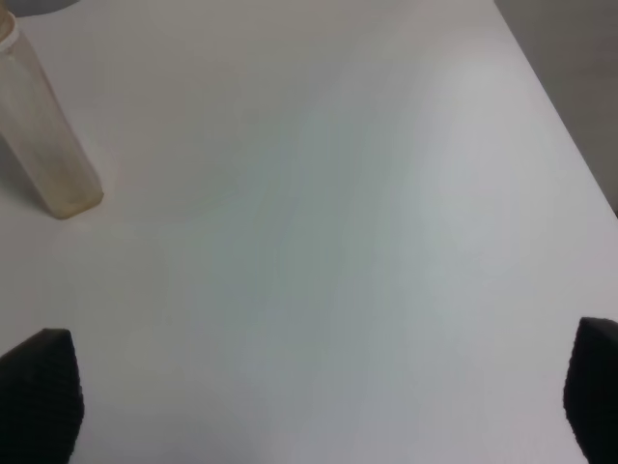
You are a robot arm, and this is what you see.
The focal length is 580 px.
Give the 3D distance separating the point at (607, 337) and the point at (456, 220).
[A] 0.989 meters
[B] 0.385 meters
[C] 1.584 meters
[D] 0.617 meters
B
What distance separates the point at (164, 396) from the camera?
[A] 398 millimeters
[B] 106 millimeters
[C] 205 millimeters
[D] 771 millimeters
A
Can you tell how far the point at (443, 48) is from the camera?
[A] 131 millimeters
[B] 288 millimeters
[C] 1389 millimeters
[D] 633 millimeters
D
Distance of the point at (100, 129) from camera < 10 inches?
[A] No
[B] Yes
A
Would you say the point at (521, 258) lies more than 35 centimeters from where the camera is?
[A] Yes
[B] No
A
